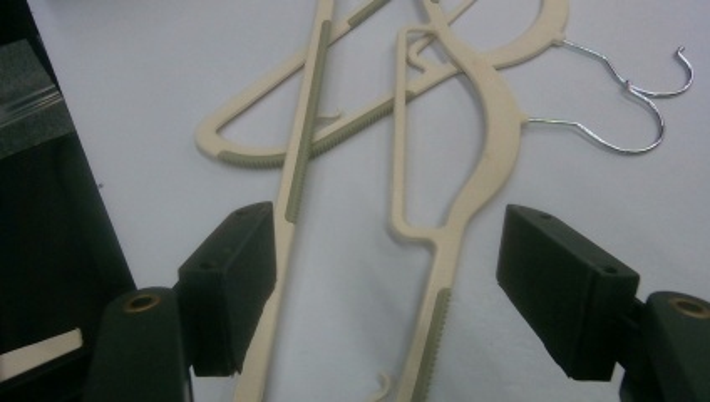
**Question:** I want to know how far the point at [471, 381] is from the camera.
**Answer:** The camera is 15.2 centimeters from the point at [471, 381].

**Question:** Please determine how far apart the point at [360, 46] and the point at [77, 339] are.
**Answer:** Approximately 26.2 centimeters.

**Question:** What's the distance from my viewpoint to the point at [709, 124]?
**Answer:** Estimated at 20.7 centimeters.

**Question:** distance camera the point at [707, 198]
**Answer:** 18.6 centimeters.

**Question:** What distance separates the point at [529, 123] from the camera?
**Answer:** Depth: 21.4 centimeters.

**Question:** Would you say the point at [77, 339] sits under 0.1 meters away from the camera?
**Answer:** no

